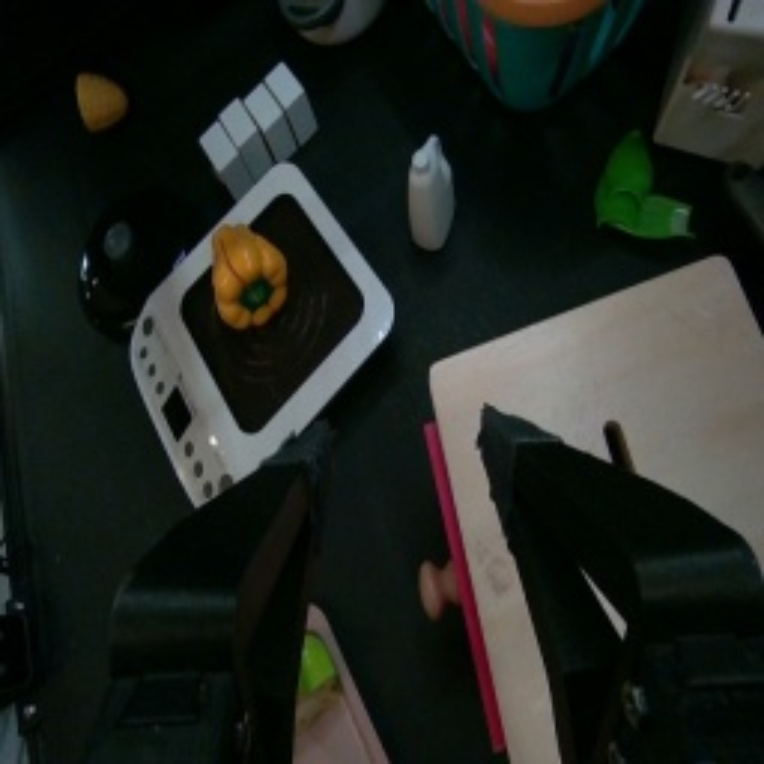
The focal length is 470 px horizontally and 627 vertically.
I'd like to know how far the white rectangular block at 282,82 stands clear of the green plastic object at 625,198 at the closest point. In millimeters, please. 239
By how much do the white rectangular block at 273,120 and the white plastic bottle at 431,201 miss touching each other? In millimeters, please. 132
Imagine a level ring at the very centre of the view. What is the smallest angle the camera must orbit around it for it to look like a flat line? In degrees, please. 67
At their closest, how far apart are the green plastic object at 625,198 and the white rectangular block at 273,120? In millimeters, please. 252
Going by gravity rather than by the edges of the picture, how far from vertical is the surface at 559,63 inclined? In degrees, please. 11
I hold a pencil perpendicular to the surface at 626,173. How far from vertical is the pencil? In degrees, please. 8
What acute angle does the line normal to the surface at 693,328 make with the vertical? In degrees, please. 2
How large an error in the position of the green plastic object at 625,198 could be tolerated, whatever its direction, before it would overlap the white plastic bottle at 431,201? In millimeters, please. 106
